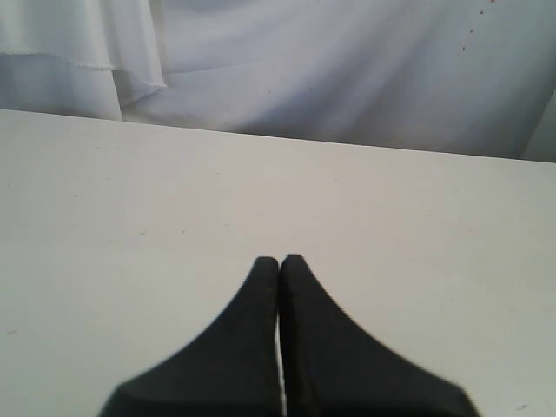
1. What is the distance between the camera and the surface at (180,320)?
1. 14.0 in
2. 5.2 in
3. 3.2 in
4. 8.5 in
1
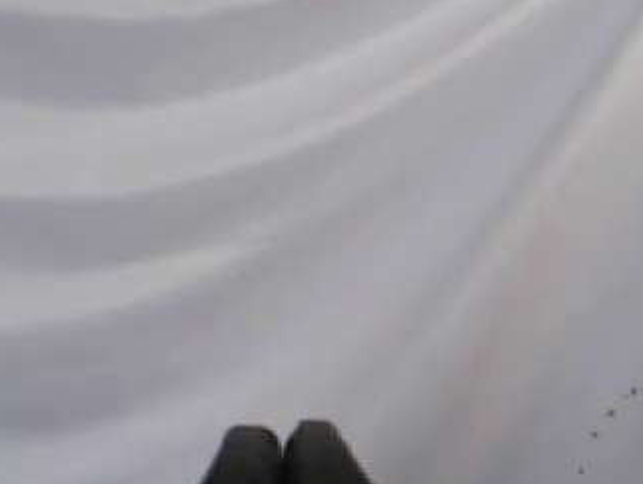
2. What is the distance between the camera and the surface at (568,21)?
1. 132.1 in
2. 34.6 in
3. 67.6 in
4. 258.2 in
2
